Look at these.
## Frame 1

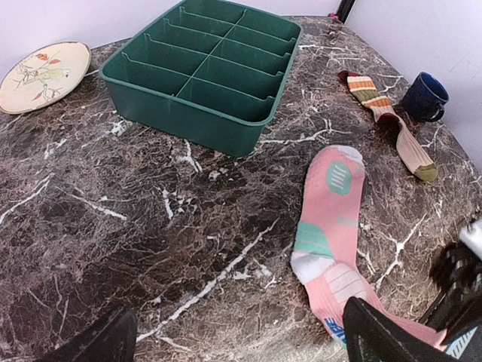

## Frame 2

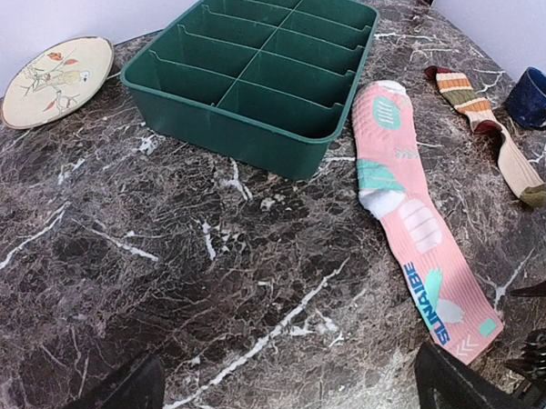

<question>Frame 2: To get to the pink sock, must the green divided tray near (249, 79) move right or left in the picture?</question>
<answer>Right.</answer>
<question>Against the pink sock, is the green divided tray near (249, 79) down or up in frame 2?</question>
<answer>Up.</answer>
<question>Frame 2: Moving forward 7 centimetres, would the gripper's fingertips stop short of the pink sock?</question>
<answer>Yep.</answer>
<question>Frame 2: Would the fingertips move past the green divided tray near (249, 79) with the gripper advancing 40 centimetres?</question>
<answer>Yep.</answer>
